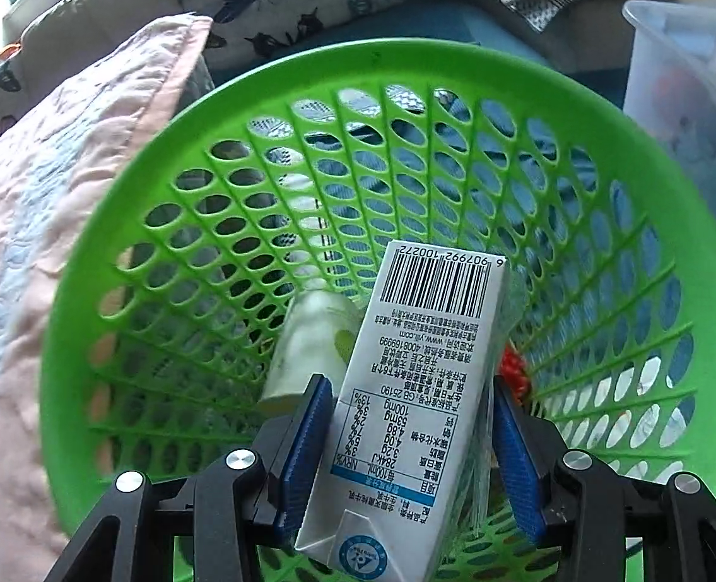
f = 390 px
Could you estimate how far the basket at (109,283) is from the camera in centimetres?
15.1 centimeters
Estimate how far from the lens the milk carton at (412,403) is. In centimetres, please.
10.4 centimeters
What distance is point (108,465) from the camera at in centimetres?
12.4 centimeters
